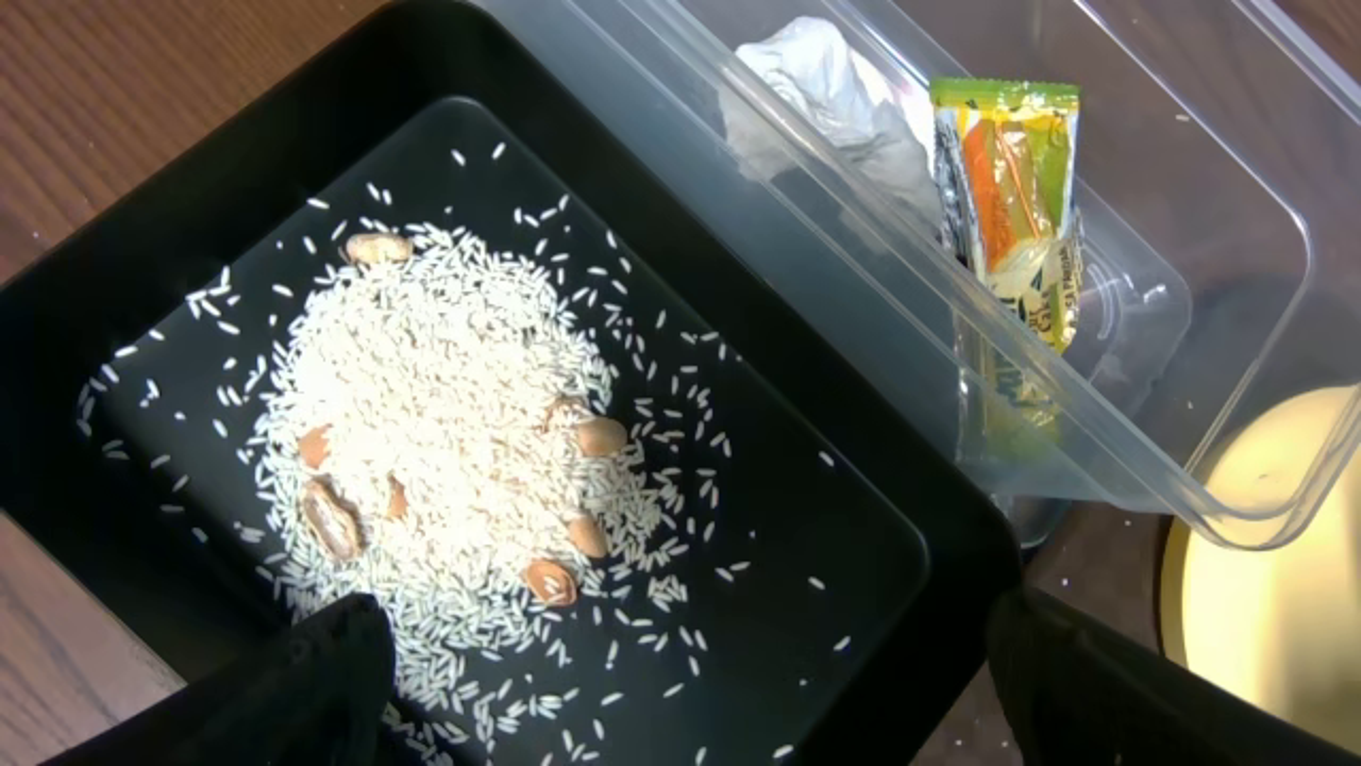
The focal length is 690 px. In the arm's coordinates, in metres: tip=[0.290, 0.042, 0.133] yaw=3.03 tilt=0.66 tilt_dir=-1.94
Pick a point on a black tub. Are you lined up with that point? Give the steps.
Black tub: at (428, 86)
Spot straight below the gripper: (598, 558)
Error right in the picture: about -0.064 m
Error up in the picture: about 0.160 m
Picture right, in the arm's axes = (cos(yaw), sin(yaw)) = (cos(3.03), sin(3.03)) = (-0.994, 0.111)
Picture up, in the arm's axes = (-sin(yaw), cos(yaw)) = (-0.111, -0.994)
Move = error right * picture right + error up * picture up = -0.064 * (-0.994, 0.111) + 0.160 * (-0.111, -0.994) = (0.046, -0.166) m
Target = tip + move = (0.290, 0.042) + (0.046, -0.166) = (0.336, -0.124) m
Distance to move = sqrt(0.046^2 + (-0.166)^2) = 0.172 m
Lined up (within 0.02 m)? 0.172 >= 0.02, so no
